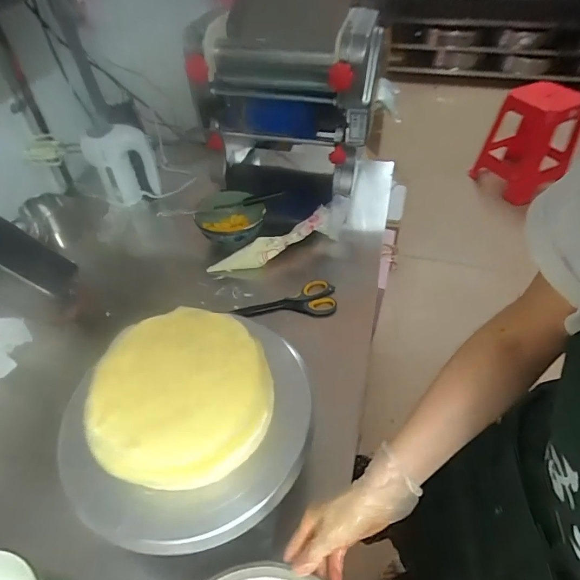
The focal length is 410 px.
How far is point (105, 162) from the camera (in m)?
0.926
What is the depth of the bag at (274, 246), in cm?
85.9
